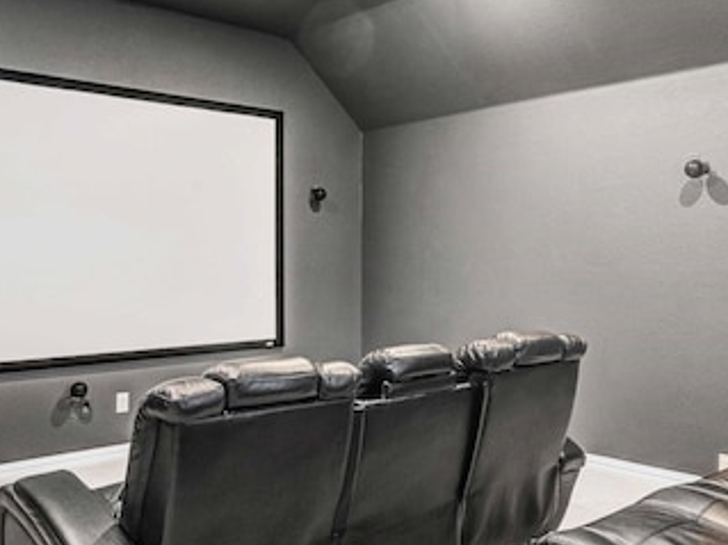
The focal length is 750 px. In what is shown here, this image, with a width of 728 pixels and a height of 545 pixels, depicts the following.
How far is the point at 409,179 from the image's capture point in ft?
19.7

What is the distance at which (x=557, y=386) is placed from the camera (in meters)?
2.78

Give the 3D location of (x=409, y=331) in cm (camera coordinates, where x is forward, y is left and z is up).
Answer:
(602, -37, -48)

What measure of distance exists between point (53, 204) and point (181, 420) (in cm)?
333

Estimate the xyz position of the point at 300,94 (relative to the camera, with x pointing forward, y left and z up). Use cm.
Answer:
(596, 50, 139)

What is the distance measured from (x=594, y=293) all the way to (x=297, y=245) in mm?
2339

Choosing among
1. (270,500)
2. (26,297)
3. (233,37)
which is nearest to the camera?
(270,500)

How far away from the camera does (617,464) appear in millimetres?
4601

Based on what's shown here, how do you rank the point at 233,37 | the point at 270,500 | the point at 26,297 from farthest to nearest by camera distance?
the point at 233,37 → the point at 26,297 → the point at 270,500

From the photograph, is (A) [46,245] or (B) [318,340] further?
(B) [318,340]

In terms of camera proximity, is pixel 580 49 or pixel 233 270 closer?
pixel 580 49

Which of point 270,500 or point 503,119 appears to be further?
point 503,119

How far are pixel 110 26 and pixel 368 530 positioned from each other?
12.7 feet

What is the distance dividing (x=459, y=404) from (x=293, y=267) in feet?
12.0

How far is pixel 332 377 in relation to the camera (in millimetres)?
2003

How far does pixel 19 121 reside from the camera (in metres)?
4.51

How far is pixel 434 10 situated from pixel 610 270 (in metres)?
1.99

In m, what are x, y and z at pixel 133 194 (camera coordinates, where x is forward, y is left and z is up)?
(5.00, 1.52, 0.51)

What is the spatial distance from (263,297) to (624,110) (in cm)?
286

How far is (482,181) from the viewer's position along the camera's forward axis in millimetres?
5451

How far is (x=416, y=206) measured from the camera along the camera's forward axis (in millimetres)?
5938

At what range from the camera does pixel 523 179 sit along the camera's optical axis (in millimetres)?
5180

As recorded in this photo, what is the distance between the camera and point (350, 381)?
2.02 metres
